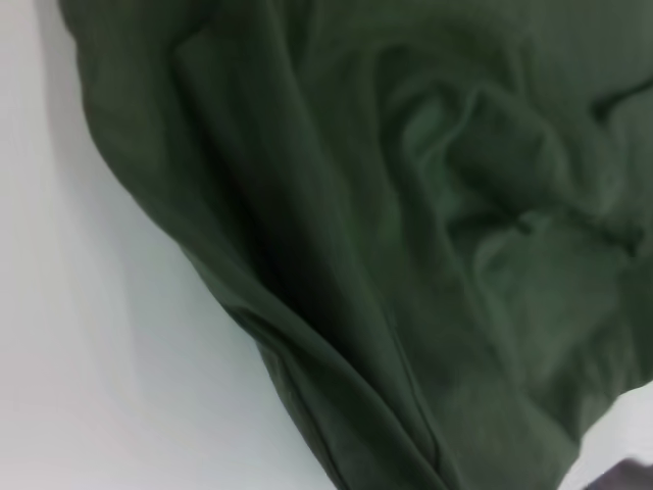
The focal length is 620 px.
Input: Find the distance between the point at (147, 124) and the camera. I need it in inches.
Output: 8.8 in
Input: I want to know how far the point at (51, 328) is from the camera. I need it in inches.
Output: 8.3 in
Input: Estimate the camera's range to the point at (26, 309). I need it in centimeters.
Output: 20.4 cm
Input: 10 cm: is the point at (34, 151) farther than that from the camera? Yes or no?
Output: yes
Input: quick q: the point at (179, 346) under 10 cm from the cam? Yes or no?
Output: no
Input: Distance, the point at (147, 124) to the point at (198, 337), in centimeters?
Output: 8.4 cm
